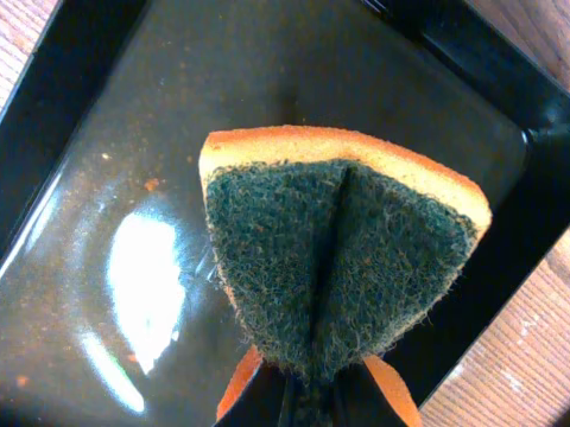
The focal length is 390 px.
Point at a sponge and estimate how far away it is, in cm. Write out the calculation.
Position in the image: (348, 223)
Edge pixels: (253, 341), (374, 137)
Size in pixels = sqrt((374 - 253)^2 + (341 - 137)^2) = 237 px
Physical size: about 4.5 cm
Depth = focal length * physical size / size in pixels = 390 * 4.5 / 237 = 7.4 cm
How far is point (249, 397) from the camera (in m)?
0.06
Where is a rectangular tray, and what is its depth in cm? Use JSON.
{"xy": [84, 183], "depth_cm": 16.2}
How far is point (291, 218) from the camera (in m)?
0.07
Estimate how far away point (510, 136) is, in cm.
17.9
